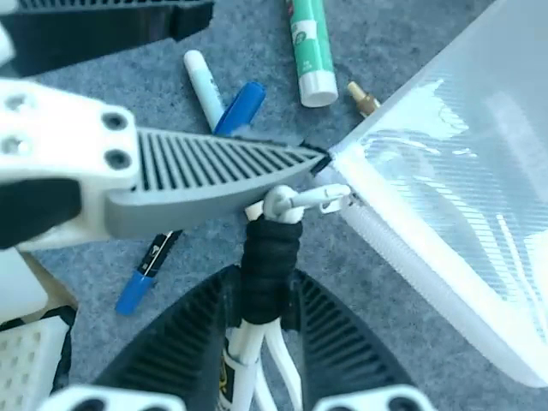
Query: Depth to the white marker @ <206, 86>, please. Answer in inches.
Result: 8.4 inches
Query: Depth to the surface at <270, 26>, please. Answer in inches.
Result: 8.9 inches
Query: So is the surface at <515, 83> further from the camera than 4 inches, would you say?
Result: yep
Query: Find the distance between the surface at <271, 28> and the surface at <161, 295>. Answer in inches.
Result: 6.5 inches
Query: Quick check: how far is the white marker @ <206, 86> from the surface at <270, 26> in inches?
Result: 2.1 inches
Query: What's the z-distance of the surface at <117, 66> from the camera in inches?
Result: 9.0 inches
